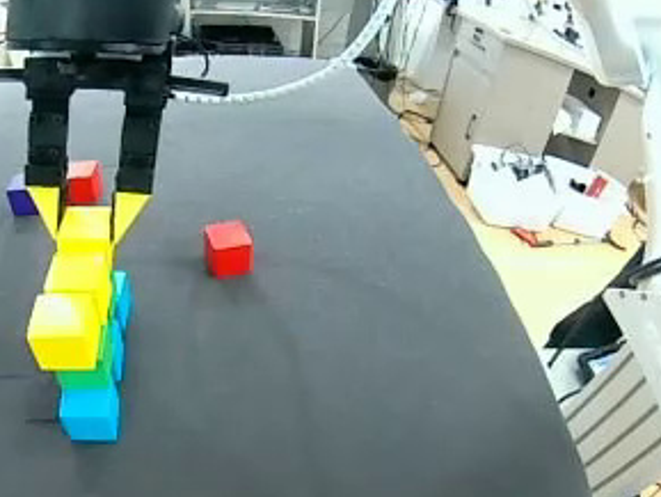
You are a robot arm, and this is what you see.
Let me check the distance from the spot at (245,255) to the spot at (504,129). Use inches.
76.3 inches
whats closer to the camera the spot at (131,175) or the spot at (504,129)
the spot at (131,175)
which is deeper the spot at (245,255) or the spot at (305,170)
the spot at (305,170)
Give me the depth of the spot at (261,363). Use inches.
12.6 inches
Can you tell me which is farther away, the spot at (309,143) or the spot at (412,26)?
the spot at (412,26)
Measure how far the spot at (131,175) and the spot at (261,363) are from each other. Use inches.
6.0 inches
How far do you reckon the spot at (305,170) is from the spot at (309,143) (inches)?
2.6 inches
